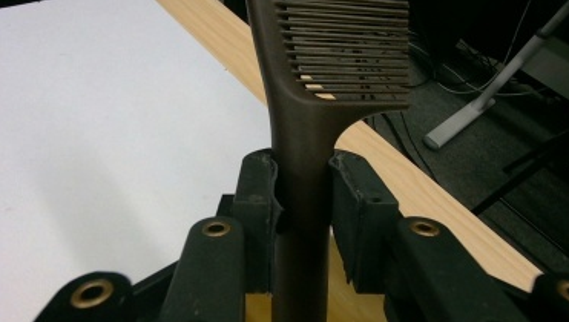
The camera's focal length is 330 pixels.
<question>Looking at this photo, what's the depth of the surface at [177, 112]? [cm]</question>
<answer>31.4 cm.</answer>
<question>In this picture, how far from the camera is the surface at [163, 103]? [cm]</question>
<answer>31.8 cm.</answer>
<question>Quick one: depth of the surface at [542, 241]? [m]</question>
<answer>1.133 m.</answer>
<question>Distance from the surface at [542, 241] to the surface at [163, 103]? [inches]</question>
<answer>51.6 in.</answer>
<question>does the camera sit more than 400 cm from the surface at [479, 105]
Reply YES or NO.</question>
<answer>NO.</answer>
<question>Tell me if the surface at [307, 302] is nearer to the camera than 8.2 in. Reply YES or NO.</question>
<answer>YES.</answer>
